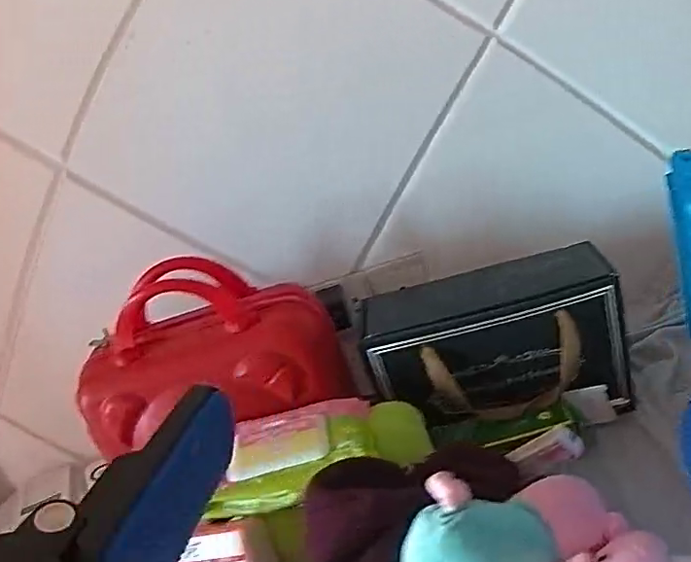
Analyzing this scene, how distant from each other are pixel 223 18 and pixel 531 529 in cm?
64.8

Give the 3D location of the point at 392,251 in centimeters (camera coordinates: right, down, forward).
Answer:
(6.2, -4.0, 80.1)

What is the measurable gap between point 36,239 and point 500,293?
0.62 metres

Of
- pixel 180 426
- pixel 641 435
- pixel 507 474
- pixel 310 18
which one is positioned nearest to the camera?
pixel 180 426

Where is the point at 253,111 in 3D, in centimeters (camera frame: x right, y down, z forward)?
(-12.0, -20.9, 72.6)

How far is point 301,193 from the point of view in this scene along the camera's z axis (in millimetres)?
767

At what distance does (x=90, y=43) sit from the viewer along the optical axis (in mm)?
680

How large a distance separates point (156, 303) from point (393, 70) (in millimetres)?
420

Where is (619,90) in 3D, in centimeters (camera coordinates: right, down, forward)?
(37.8, -26.5, 74.1)

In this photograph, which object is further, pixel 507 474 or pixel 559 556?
pixel 507 474

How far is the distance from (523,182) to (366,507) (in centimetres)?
53.6

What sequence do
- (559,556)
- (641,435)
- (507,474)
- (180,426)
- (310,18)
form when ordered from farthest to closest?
(310,18)
(641,435)
(507,474)
(559,556)
(180,426)

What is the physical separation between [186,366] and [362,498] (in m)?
0.26

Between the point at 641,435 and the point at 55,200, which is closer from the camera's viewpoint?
the point at 641,435

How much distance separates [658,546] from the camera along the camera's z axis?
354 mm

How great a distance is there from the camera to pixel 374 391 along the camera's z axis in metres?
0.64

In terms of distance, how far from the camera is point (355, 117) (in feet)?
2.42

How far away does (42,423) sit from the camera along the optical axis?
85.8 cm

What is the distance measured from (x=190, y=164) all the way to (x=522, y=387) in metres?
0.49

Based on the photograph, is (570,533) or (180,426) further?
(570,533)

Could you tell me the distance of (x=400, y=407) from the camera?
56.8cm

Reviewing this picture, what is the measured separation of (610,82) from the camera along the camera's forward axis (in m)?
0.74

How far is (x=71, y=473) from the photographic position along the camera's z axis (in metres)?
0.85
